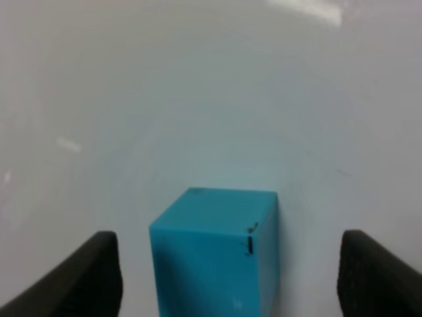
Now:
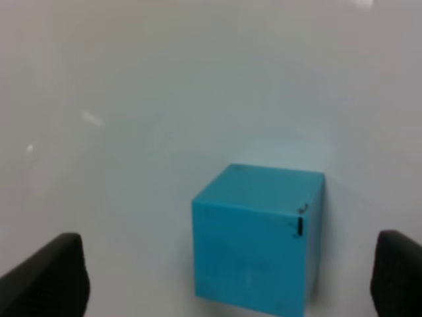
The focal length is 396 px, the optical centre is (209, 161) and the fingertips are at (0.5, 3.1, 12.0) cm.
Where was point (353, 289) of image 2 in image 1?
[311, 298]
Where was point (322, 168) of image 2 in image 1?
[275, 187]
